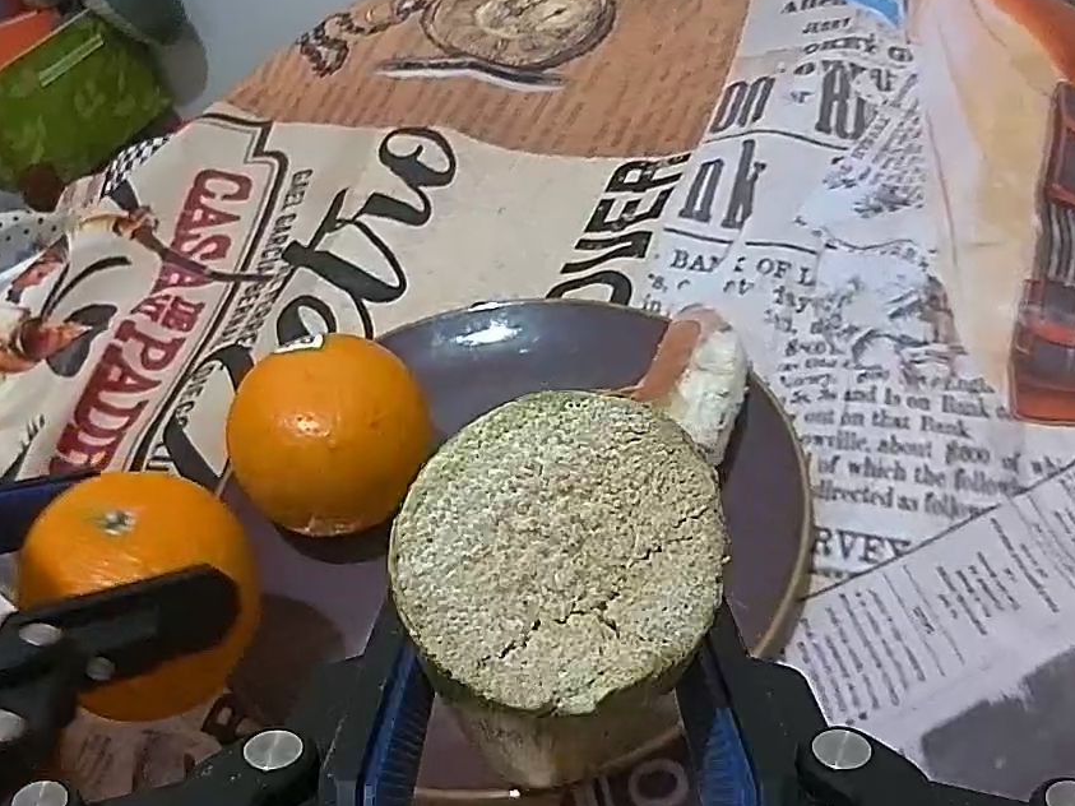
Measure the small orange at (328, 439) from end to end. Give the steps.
True size ≈ 6.0 cm
Edge pixels: (306, 343), (351, 532)
Apparent size = √((351 - 306)² + (532 - 343)²) = 194 px
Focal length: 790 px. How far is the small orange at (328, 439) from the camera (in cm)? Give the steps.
Distance from the camera = focal length · true size / apparent size = 790 · 6.0 / 194 = 24.4 cm
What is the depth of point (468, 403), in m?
0.285
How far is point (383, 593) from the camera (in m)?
0.241
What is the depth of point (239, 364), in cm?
33.2
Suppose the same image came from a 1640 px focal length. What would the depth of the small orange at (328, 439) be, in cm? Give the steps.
Distance from the camera = focal length · true size / apparent size = 1640 · 6.0 / 194 = 50.7 cm
